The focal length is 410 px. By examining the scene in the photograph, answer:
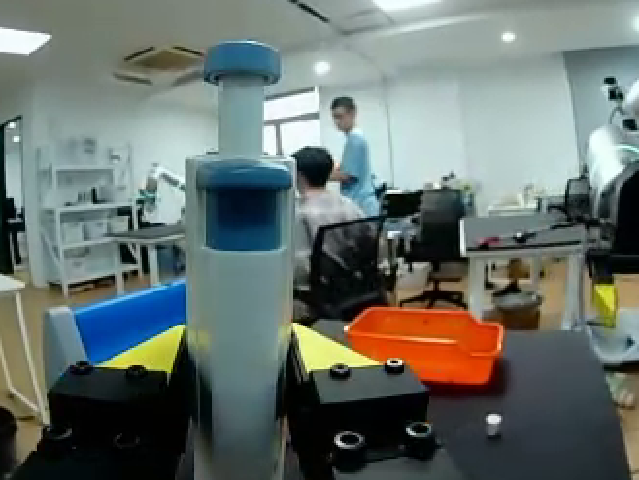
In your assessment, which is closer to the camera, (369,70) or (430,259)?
(430,259)

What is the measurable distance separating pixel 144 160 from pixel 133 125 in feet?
1.703

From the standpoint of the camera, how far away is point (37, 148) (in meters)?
3.933

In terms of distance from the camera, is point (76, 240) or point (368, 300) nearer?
point (368, 300)

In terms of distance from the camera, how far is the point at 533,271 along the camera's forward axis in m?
3.080

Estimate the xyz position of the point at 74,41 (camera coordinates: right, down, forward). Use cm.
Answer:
(-225.6, -183.4, 303.6)

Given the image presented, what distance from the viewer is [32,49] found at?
2875mm

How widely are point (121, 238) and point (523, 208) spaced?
358.8cm

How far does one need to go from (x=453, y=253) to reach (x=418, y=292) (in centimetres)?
71.5

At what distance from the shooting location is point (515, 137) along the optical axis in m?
4.870

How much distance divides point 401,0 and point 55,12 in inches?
114.58

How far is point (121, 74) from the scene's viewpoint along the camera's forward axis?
4238 mm

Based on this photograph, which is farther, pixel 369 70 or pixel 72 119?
pixel 369 70

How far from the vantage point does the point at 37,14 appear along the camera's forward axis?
2331mm

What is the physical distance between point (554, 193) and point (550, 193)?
6.1 cm

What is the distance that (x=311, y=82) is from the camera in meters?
5.522

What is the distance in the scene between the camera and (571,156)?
4.622 metres

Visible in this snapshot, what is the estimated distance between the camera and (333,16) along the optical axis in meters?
3.422

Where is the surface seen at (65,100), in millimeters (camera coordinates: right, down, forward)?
(-3092, -1668, 4142)

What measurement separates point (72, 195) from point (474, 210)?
4986 millimetres

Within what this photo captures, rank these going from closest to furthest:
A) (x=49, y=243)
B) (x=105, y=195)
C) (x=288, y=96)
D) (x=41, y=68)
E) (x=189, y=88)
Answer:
(x=41, y=68)
(x=49, y=243)
(x=105, y=195)
(x=189, y=88)
(x=288, y=96)

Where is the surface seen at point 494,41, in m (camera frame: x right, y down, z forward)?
(2.158, -2.167, 4.126)

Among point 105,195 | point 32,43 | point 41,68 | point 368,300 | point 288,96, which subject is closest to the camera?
point 368,300
